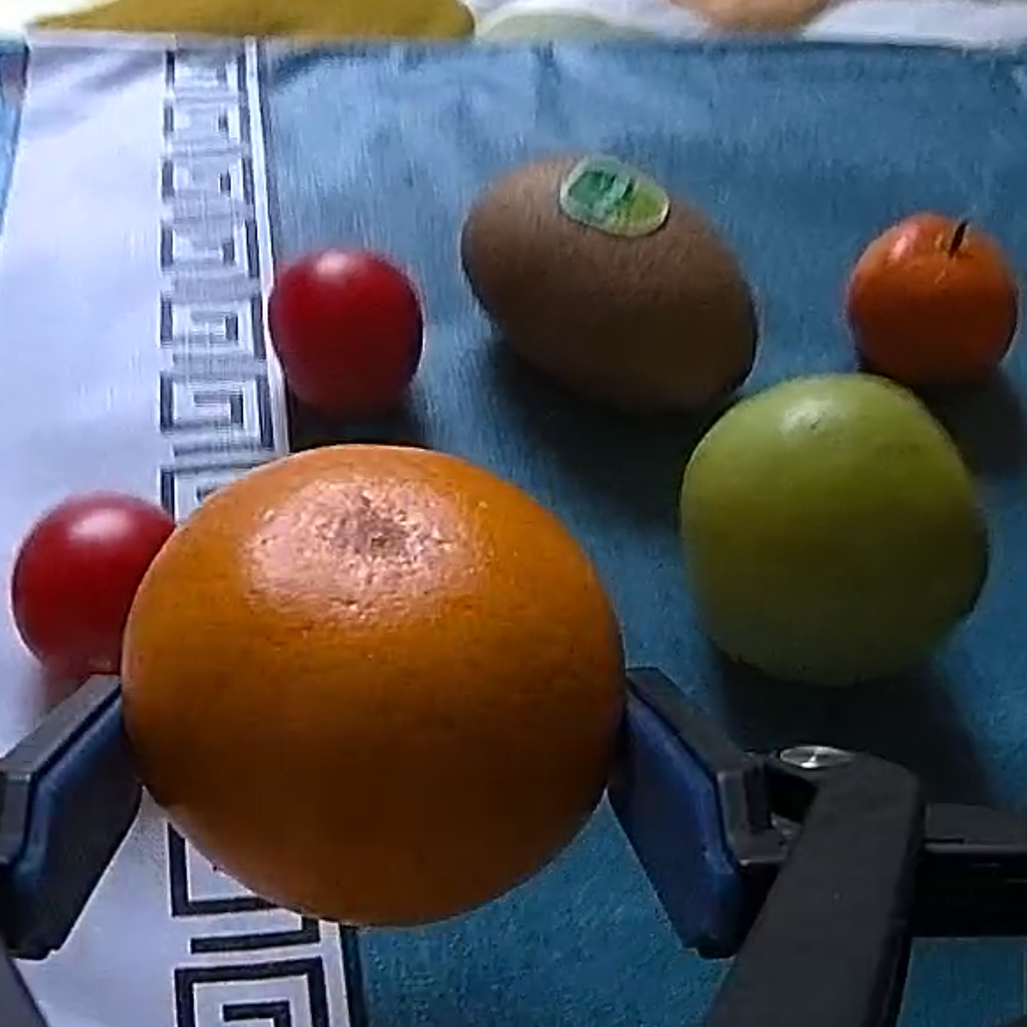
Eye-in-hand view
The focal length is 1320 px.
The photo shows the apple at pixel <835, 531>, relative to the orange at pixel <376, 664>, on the right.
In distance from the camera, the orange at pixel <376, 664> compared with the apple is closer.
